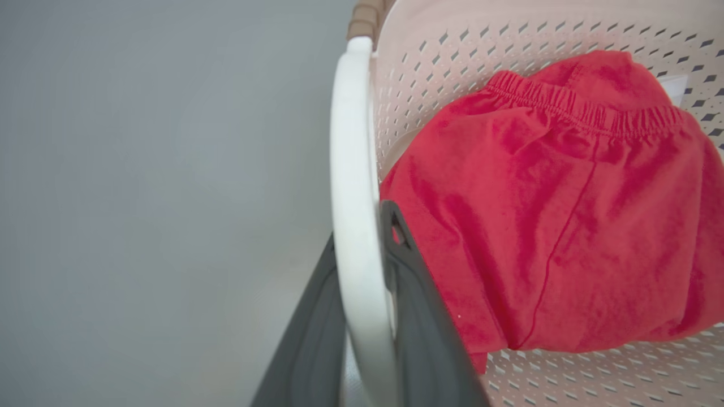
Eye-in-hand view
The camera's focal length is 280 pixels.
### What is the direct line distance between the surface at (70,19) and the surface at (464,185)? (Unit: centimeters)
55.2 cm

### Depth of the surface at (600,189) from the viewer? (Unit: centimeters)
16.1 cm

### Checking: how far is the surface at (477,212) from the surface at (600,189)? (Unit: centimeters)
7.6 cm

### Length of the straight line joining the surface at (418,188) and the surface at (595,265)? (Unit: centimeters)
11.4 cm

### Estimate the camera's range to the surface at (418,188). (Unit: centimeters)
17.5 cm

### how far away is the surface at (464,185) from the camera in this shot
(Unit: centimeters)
16.6 cm

